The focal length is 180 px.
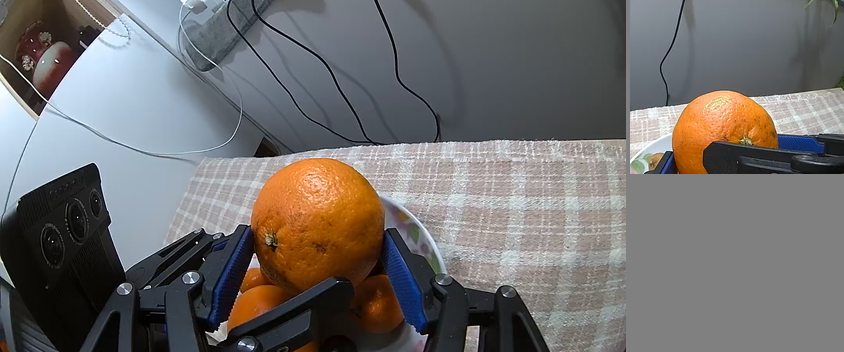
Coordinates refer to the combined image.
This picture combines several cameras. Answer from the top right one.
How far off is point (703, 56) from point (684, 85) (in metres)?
0.09

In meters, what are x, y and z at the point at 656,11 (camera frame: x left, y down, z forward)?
(0.144, -0.142, 0.285)

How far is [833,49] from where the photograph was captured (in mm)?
572

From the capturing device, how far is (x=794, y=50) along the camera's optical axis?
0.50 meters

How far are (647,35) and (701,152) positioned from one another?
0.986 ft

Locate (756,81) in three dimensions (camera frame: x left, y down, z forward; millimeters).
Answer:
(-58, -16, 529)

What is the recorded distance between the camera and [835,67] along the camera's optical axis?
660 millimetres

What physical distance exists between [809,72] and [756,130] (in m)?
0.57

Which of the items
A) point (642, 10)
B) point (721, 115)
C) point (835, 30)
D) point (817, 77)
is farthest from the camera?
point (817, 77)

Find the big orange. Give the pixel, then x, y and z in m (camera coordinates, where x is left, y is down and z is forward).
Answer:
(716, 120), at (0.011, 0.018, 0.096)

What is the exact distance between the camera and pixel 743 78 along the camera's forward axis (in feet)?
1.64

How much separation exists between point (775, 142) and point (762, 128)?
0.047 feet

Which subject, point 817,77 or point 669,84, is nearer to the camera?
point 669,84

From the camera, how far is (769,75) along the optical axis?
1.754 feet

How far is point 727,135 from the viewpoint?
93 millimetres

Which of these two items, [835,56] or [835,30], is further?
[835,56]

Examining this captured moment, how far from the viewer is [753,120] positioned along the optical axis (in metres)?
0.10

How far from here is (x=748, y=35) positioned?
16.02 inches
